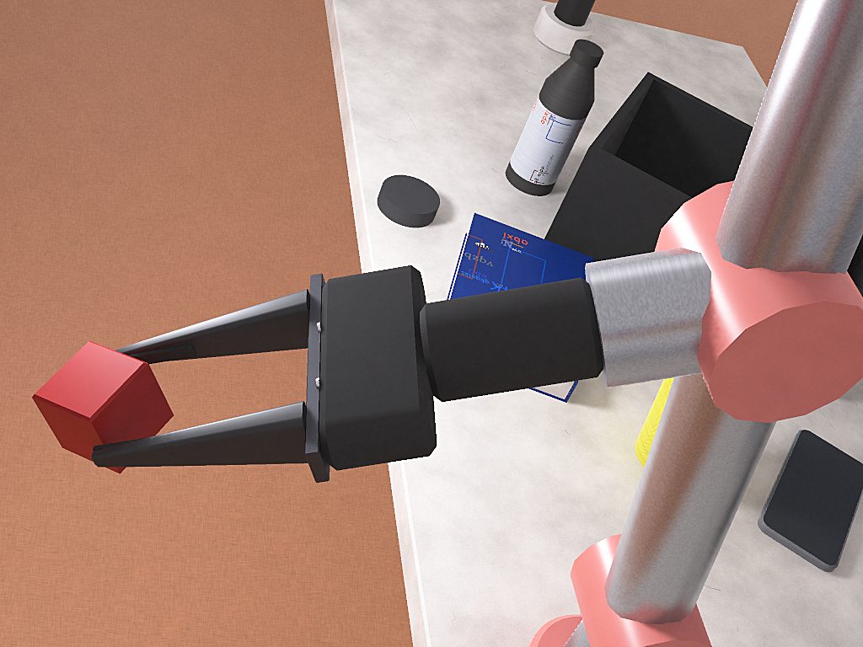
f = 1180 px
estimated depth of the phone at pixel 813,500: 39.4 inches.
camera range to the bottle at pixel 555,121: 45.7 inches.
the cap at pixel 408,201 distance from viewpoint: 43.8 inches.
Euclidean the phone at pixel 813,500–the cap at pixel 408,201: 17.8 inches.
